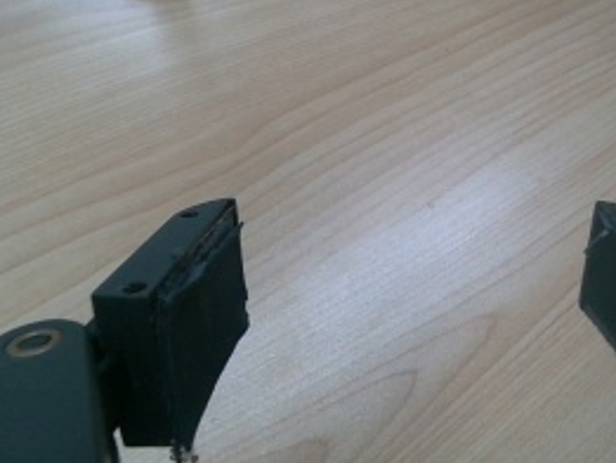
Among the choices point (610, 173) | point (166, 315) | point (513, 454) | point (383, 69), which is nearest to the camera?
point (166, 315)

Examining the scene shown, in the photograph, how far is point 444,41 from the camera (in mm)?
267

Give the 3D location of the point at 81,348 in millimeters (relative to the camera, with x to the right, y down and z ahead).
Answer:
(-30, 16, 74)

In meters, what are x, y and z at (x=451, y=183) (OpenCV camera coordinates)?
(0.064, -0.021, 0.221)

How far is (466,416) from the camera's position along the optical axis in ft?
0.562

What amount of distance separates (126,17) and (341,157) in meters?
0.134

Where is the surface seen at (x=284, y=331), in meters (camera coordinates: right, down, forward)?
(-0.008, 0.036, 0.188)

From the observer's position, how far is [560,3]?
0.286 m

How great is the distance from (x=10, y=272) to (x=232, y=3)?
0.169m

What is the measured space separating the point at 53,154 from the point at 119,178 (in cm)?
3.0

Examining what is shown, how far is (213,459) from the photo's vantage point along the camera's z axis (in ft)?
0.549

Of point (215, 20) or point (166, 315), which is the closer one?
point (166, 315)

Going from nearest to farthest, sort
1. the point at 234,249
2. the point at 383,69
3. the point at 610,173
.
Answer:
the point at 234,249 < the point at 610,173 < the point at 383,69

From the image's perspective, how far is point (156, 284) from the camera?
0.254 feet

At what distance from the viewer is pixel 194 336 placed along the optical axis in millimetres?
87

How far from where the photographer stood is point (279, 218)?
0.694ft

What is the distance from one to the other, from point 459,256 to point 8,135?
19.3 centimetres

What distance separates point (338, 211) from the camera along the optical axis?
0.699 ft

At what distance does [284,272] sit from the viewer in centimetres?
20.0

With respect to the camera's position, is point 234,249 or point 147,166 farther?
point 147,166

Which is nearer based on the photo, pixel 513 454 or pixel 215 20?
pixel 513 454

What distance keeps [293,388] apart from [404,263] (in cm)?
6.4

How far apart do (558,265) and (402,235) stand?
66mm
